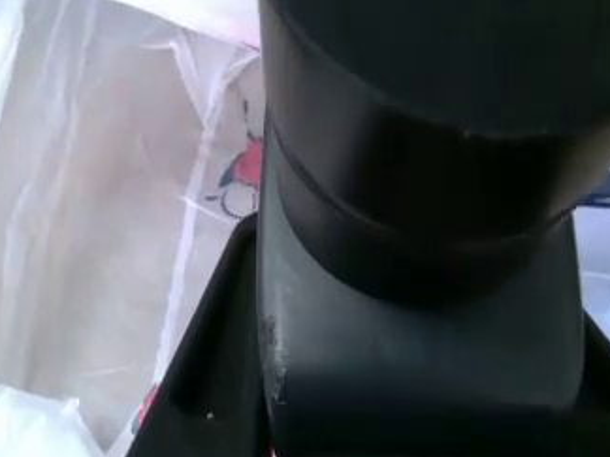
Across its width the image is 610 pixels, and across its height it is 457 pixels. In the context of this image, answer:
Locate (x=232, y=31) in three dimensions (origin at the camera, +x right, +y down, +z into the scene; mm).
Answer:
(-34, -95, 299)

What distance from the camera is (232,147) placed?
1.214 feet

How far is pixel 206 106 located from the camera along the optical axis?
1.283 feet

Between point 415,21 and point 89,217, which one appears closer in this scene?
point 415,21

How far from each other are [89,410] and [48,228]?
0.399 ft

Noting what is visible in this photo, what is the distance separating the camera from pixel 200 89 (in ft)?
1.30

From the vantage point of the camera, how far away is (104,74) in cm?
39.3

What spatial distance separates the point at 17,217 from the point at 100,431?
0.14 metres

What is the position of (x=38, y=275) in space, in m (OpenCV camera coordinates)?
(-0.173, 0.031, 0.401)

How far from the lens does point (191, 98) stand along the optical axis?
15.71 inches

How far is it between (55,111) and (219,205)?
118 mm

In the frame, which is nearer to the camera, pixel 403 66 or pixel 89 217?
pixel 403 66

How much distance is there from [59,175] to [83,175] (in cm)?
1.6

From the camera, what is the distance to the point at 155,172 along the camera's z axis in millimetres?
394

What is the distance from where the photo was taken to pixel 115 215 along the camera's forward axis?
0.40m

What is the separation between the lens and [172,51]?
0.41 metres

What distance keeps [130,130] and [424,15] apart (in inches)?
15.22

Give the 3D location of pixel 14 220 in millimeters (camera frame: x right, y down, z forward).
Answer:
(-180, -5, 383)

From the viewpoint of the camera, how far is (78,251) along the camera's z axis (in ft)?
1.32
